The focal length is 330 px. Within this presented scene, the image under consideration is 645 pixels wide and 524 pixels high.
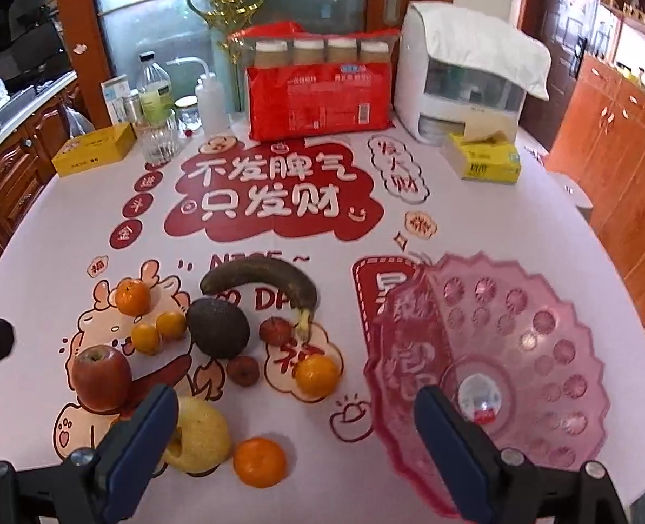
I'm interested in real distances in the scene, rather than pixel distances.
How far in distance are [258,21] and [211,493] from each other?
81.6 centimetres

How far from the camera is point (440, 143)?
24.23 inches

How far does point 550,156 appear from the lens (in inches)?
73.15

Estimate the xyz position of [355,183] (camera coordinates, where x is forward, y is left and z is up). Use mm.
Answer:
(523, -54, 128)

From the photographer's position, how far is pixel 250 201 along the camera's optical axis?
1.578ft

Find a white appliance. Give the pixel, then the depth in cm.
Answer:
(463,81), 52.2 cm

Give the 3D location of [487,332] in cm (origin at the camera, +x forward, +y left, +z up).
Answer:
(33.4, -18.8, -7.5)

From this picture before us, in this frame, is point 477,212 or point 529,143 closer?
point 477,212

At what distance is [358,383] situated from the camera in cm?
31.0

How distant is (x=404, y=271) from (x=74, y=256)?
480mm

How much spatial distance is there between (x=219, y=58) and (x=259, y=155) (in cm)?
31.0

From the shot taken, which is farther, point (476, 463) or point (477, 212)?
point (477, 212)

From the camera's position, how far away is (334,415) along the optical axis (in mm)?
287

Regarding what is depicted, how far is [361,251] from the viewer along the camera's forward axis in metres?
0.424

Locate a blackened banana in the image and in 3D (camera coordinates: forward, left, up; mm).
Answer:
(260,276), at (364, 69, -15)

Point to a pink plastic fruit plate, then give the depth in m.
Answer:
(550, 351), 0.300 m

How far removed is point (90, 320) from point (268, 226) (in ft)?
0.885

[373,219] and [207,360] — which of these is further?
[373,219]

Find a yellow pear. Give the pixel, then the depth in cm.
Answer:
(197, 435), 21.7 cm

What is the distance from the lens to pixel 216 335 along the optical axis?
28.8cm

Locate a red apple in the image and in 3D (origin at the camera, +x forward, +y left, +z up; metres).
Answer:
(101, 377), at (0.242, 0.204, -0.103)

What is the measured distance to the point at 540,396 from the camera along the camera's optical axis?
0.281m

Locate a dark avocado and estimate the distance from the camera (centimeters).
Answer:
(218, 327), 29.1 centimeters
